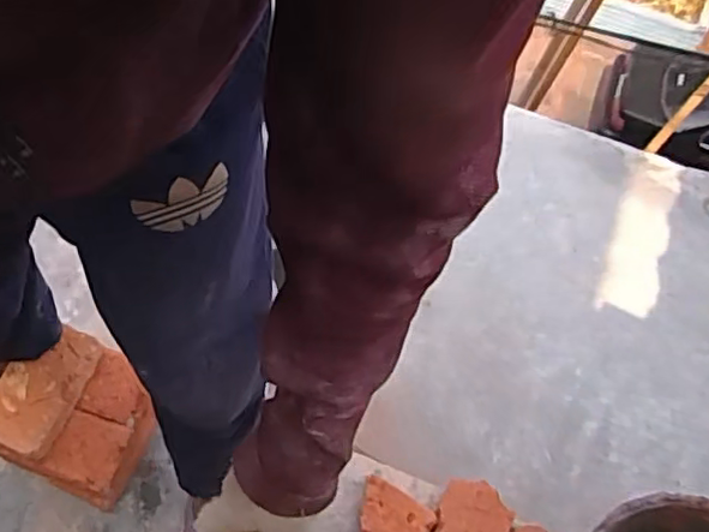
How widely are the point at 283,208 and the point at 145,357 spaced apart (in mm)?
289

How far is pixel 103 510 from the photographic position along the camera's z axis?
3.271ft

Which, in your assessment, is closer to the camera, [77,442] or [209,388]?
[209,388]

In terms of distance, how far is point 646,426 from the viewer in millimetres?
2645

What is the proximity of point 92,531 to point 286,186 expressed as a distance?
851 millimetres

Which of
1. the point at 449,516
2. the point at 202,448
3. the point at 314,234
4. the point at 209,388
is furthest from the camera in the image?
the point at 449,516

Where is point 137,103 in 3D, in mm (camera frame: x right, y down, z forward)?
(-115, -84, 358)

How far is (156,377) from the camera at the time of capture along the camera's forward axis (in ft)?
2.008

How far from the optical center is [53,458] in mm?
940

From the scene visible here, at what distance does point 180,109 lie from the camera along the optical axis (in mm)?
392

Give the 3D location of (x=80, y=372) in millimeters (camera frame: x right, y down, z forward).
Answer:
(-398, 154, 957)

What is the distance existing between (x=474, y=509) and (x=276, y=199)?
2.713 ft

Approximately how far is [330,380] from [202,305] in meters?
0.183

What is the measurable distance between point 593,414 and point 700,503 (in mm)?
1706

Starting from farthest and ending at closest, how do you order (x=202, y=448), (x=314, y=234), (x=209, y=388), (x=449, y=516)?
(x=449, y=516) > (x=202, y=448) > (x=209, y=388) > (x=314, y=234)

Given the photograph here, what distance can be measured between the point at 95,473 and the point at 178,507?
14.7cm

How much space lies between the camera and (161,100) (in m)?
0.372

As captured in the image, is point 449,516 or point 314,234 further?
point 449,516

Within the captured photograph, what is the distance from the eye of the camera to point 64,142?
1.104ft

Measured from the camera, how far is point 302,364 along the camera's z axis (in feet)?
1.284

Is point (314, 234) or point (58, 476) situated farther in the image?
point (58, 476)

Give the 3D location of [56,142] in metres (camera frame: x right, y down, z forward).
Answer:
(-0.149, -0.062, 0.334)

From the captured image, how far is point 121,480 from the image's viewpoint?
1.002m
